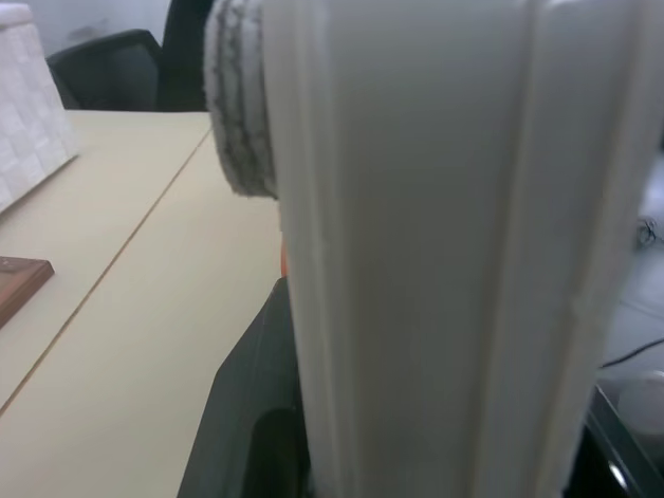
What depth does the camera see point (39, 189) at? 16.6 inches
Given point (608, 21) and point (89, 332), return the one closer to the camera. point (608, 21)
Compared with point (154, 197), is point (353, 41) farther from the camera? no
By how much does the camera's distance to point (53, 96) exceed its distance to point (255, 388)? 16.7 inches
